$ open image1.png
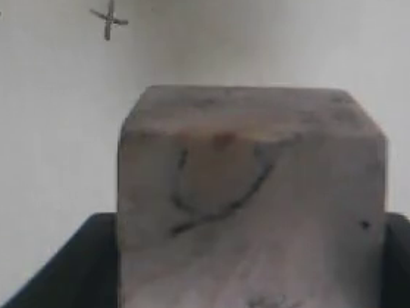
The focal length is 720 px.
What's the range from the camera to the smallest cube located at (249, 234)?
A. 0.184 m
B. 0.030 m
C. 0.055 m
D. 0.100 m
D.
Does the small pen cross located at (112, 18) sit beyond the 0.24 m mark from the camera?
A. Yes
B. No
B.
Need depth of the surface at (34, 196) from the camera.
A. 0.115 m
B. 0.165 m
B.
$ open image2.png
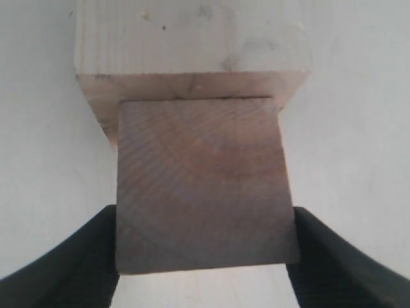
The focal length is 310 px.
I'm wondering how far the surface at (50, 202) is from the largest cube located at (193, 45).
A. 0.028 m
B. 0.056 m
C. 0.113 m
C.
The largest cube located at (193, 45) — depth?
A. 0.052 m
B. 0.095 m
B.
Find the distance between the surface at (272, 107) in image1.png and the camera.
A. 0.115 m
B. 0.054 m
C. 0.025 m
A.
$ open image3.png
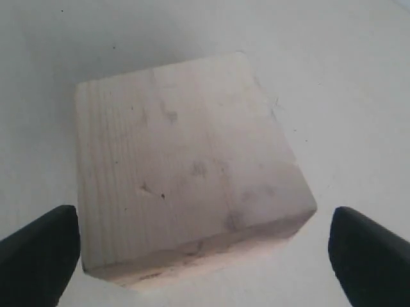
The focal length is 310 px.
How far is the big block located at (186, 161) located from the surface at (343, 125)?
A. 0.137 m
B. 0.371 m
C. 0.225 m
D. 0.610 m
A.
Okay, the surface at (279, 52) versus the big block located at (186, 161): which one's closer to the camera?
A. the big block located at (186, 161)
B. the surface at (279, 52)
A.
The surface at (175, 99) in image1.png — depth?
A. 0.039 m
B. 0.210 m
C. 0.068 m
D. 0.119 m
D.
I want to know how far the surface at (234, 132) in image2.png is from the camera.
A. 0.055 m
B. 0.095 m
B.
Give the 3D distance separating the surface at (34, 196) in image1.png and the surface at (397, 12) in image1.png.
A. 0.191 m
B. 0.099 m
B.
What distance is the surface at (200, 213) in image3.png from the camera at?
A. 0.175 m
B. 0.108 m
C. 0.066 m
B.
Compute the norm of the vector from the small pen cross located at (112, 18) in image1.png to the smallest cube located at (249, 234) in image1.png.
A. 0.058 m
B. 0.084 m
B.
